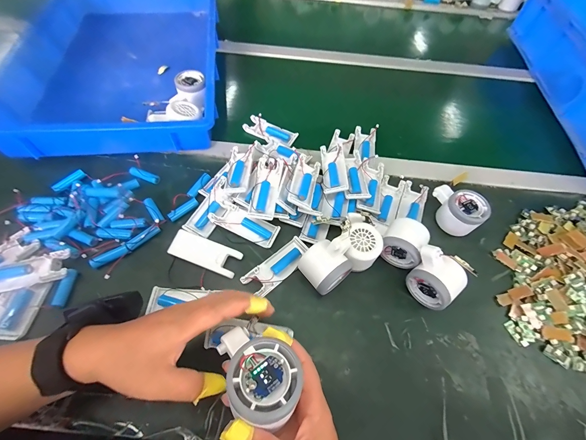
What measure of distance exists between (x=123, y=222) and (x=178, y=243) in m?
0.10

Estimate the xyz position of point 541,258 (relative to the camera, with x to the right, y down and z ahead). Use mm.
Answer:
(377, 58, 411)

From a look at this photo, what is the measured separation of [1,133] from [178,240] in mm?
305

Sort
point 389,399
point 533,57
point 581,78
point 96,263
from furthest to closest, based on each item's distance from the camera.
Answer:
point 533,57 → point 581,78 → point 96,263 → point 389,399

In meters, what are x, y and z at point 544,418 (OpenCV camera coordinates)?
(0.293, 0.230, 0.315)

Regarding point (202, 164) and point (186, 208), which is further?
point (202, 164)

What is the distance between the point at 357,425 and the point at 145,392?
9.00 inches

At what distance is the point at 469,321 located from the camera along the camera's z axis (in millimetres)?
371

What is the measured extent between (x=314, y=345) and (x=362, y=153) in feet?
1.13

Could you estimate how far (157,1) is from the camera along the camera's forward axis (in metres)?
0.72

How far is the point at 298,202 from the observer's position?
0.41 meters

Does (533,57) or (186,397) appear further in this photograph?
(533,57)

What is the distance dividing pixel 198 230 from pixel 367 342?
28.8 cm

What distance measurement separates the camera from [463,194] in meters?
0.42

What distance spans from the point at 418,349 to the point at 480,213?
8.61 inches

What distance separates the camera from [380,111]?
75.2cm

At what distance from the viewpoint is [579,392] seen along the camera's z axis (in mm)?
333

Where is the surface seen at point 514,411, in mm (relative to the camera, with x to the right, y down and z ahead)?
(261, 226, 319)

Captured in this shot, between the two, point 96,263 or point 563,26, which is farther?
point 563,26

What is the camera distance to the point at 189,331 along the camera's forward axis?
0.23 meters

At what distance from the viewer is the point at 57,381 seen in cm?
22.1

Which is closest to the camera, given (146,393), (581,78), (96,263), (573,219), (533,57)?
(146,393)

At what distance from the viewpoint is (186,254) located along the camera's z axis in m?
0.39
